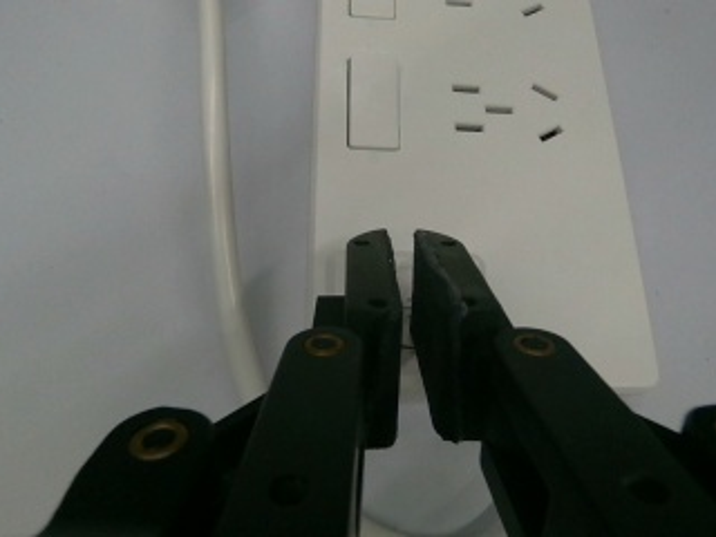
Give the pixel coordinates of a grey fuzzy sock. I can't see the grey fuzzy sock here.
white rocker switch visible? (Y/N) Y.
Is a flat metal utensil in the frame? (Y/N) N.
